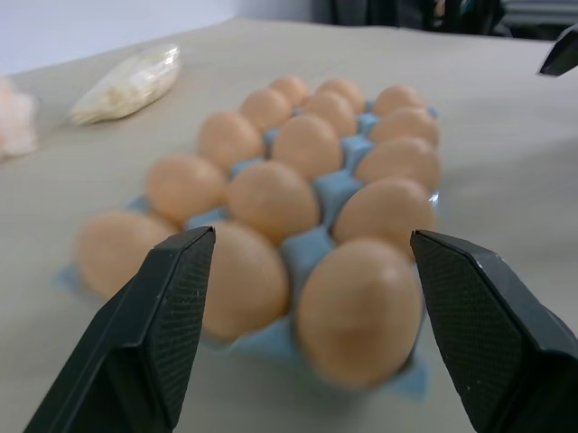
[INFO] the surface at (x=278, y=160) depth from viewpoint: 195mm.
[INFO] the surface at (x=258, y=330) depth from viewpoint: 122mm.
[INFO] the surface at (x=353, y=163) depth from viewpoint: 201mm.
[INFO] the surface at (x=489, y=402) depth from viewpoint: 65mm.
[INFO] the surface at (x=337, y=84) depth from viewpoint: 274mm.
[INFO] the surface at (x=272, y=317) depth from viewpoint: 125mm.
